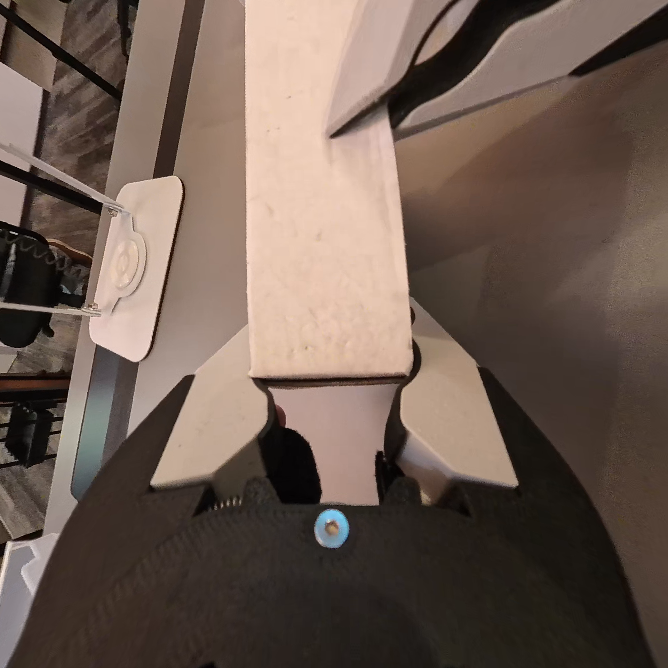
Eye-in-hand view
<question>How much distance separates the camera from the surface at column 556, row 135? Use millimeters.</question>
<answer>154 mm.</answer>
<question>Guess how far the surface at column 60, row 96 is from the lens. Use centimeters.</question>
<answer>305.8 cm.</answer>
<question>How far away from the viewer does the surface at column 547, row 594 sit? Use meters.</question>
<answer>0.042 m.</answer>
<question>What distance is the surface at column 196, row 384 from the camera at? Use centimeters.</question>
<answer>8.5 cm.</answer>
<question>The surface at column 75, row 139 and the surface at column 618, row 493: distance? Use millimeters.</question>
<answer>4140 mm.</answer>
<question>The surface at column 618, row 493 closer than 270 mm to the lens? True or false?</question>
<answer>True.</answer>
